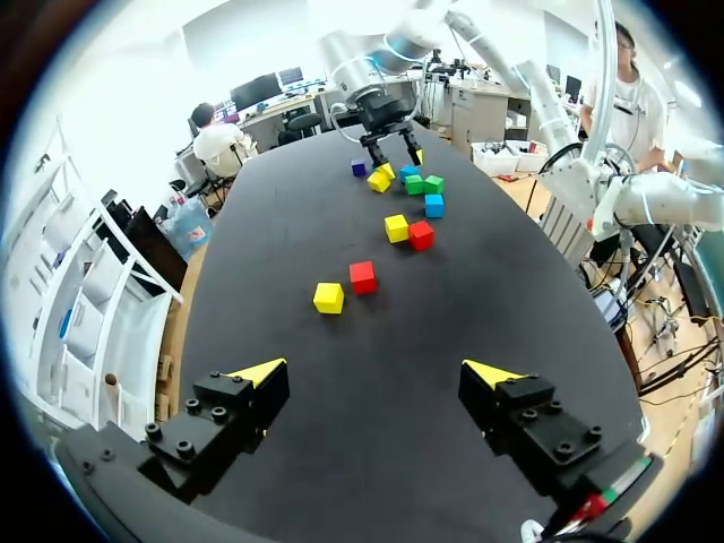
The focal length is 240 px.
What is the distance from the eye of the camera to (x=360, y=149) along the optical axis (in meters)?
0.638

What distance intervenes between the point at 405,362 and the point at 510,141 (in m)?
2.444

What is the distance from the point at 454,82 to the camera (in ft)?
5.160

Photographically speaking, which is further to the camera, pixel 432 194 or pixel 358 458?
pixel 432 194

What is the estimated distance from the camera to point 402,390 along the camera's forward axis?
0.244m

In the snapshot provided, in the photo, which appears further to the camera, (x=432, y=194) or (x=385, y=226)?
(x=432, y=194)

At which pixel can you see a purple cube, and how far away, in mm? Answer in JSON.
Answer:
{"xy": [358, 167], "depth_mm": 518}

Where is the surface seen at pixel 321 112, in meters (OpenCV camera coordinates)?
(-0.582, -1.868, 2.193)

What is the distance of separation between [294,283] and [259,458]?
0.263 metres

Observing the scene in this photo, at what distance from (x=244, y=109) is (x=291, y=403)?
10.405ft

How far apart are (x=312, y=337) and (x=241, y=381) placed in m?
0.234

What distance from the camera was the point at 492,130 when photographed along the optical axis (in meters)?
1.688

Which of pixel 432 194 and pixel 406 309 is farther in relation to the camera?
pixel 432 194

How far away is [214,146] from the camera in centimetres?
147.4

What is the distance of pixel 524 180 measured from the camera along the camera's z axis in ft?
5.669

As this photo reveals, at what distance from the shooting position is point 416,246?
358 mm

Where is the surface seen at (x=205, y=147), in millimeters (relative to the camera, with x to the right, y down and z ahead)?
(-1439, -1111, 1439)

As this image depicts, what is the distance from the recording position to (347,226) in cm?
42.4
